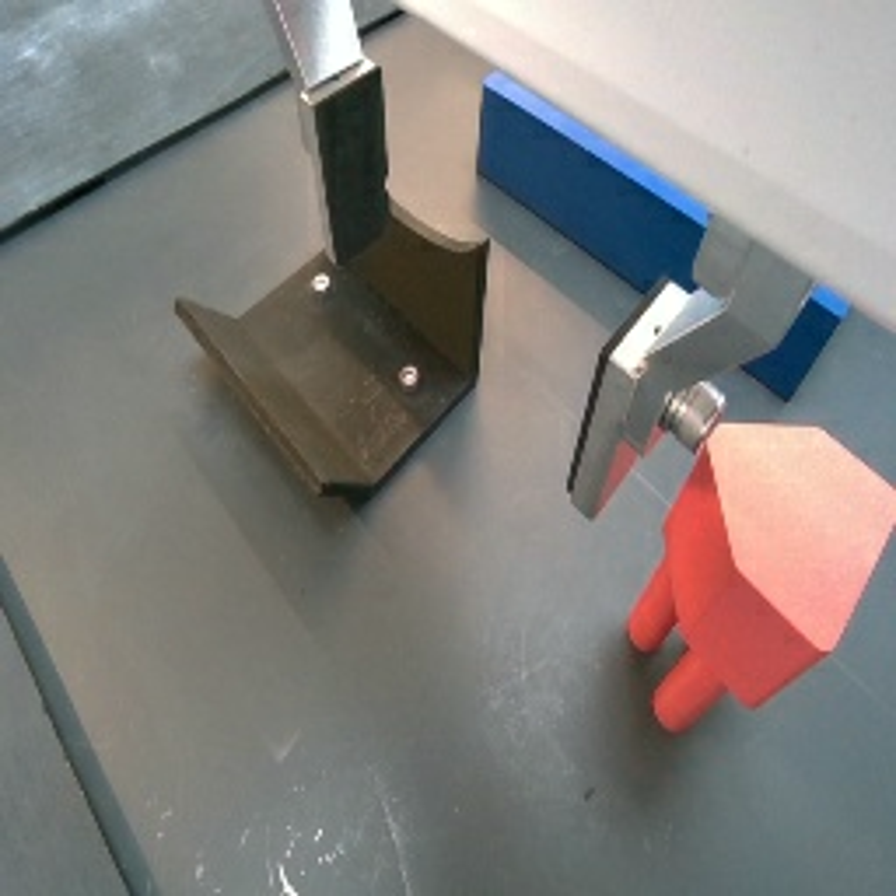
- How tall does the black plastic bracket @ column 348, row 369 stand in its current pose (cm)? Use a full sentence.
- As it sits, the black plastic bracket @ column 348, row 369 is 6.3 cm tall.
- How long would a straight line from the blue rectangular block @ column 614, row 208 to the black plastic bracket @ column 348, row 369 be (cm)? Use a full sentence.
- The Euclidean distance from the blue rectangular block @ column 614, row 208 to the black plastic bracket @ column 348, row 369 measures 17.1 cm.
